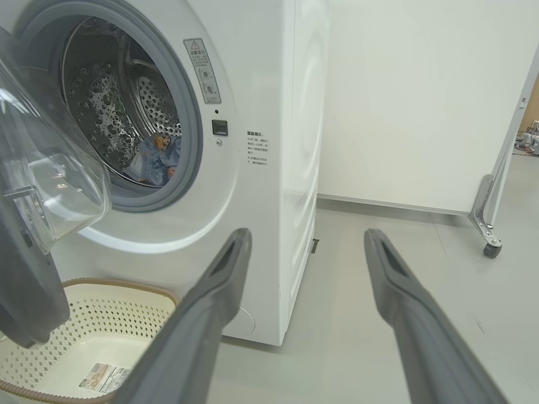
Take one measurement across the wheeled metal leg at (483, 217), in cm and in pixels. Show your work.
True size: about 25.9 cm
Edges: (480, 184), (487, 256)
Size in the image = sqrt((487 - 480)^2 + (256 - 184)^2) = 72 px
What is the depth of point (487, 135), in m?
0.91
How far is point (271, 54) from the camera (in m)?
0.33
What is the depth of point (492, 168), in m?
0.96
